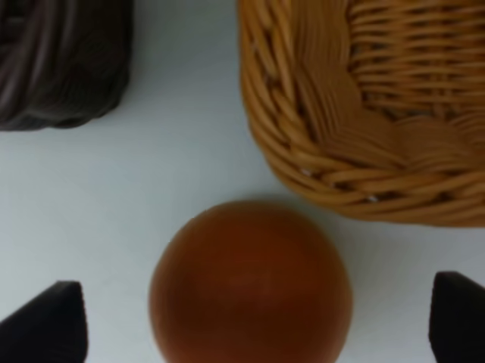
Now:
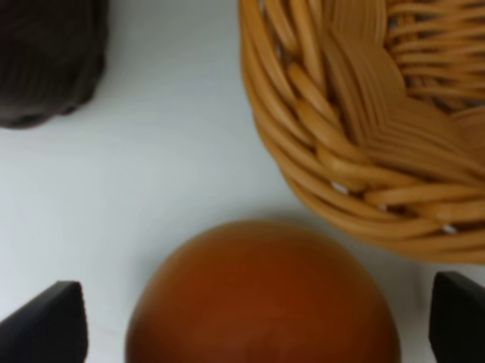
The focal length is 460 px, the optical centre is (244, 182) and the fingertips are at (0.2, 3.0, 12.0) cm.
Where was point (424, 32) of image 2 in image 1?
[378, 58]
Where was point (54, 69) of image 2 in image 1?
[98, 83]
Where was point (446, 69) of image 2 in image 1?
[393, 86]
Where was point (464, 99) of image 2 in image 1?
[407, 109]
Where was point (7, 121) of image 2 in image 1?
[57, 122]
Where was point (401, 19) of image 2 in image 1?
[361, 47]
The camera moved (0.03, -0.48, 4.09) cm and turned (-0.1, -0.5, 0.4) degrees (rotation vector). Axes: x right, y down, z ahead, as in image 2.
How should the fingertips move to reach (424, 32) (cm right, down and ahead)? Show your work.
Match in image 1: (378, 58)
Lens distortion: small
Corrected for the turn = (378, 58) rotated by (0.1, 0.5, -0.4) degrees = (382, 56)
Disparity in x = 382 - 424 = -42 px
Pixels from centre = 382 - 244 = 138 px
Depth = (focal length * move right - pixels from centre * move ahead) / disparity = (460 * 0.03 - 138 * 4.09) / (-42) = (13.8 - 564.42) / (-42) = -550.62 / (-42) = 13.1 cm
Right of the camera = (x - centre x) * depth / focal length = (424 - 244) * 13.1 / 460 = 5.1 cm
Down from the camera = (y - centre y) * depth / focal length = (32 - 182) * 13.1 / 460 = -4.3 cm
From the fingertips = (right, down, depth) - fingertips = (5.1, -4.3, 13.1) - (0.2, 3.0, 12.0) = (4.9, -7.3, 1.1) cm
If I closed now, would that point be between the fingertips? no
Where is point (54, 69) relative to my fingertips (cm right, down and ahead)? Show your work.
Match in image 1: (98, 83)
Lens distortion: small
Corrected for the turn = (98, 83) rotated by (0.1, 0.5, -0.4) degrees = (102, 83)
Disparity in x = 102 - 54 = 48 px
Pixels from centre = 102 - 244 = -142 px
Depth = (focal length * move right - pixels from centre * move ahead) / disparity = (460 * 0.03 - (-142) * 4.09) / 48 = (13.8 - (-580.78)) / 48 = 594.58 / 48 = 12.4 cm
Right of the camera = (x - centre x) * depth / focal length = (54 - 244) * 12.4 / 460 = -5.1 cm
Down from the camera = (y - centre y) * depth / focal length = (69 - 182) * 12.4 / 460 = -3.0 cm
From the fingertips = (right, down, depth) - fingertips = (-5.1, -3.0, 12.4) - (0.2, 3.0, 12.0) = (-5.3, -6.0, 0.4) cm
If I closed now, would that point be between the fingertips? no
